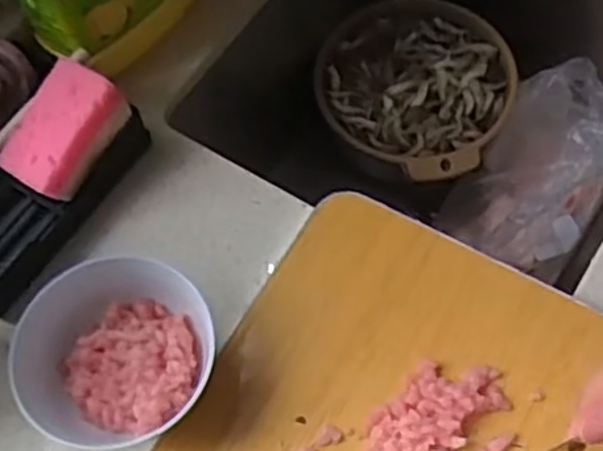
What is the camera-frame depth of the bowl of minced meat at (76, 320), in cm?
47.8
